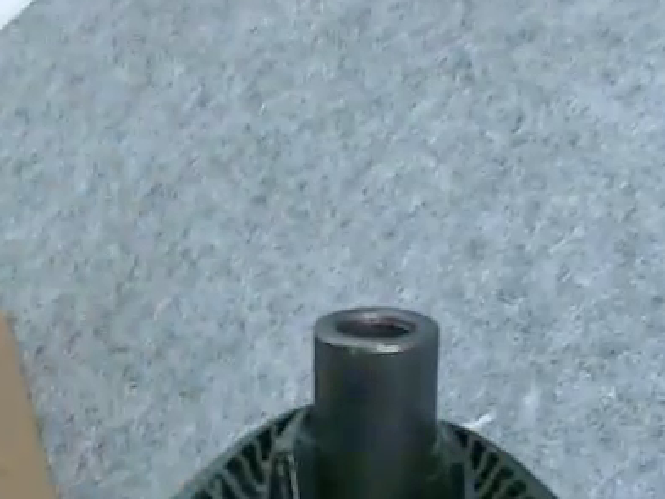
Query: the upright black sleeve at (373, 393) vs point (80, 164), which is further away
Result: Point (80, 164), it's more distant.
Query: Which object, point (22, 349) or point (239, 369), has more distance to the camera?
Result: Point (22, 349) sits farther back.
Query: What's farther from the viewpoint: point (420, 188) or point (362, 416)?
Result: Point (420, 188) is the more distant one.
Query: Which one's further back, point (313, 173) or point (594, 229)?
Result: Point (313, 173), it's more distant.
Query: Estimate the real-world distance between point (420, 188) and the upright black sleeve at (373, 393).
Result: Around 6.8 in.
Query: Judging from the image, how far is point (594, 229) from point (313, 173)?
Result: Looks like 4.2 in.
